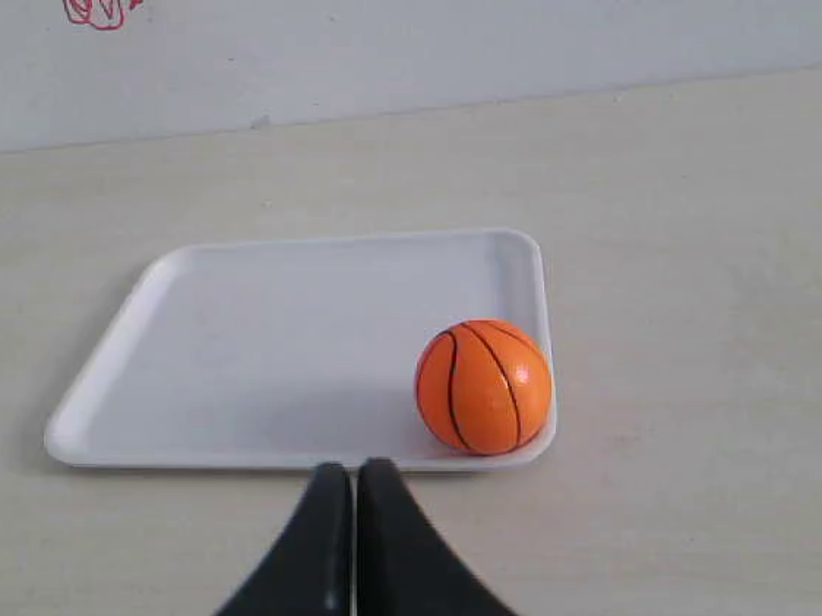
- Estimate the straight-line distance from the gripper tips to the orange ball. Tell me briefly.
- Something like 186 mm.
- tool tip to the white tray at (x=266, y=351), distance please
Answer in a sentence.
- The white tray is 306 mm away.
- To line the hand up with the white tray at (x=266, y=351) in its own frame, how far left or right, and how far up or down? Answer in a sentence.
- Move 48 mm to the left and 89 mm down.
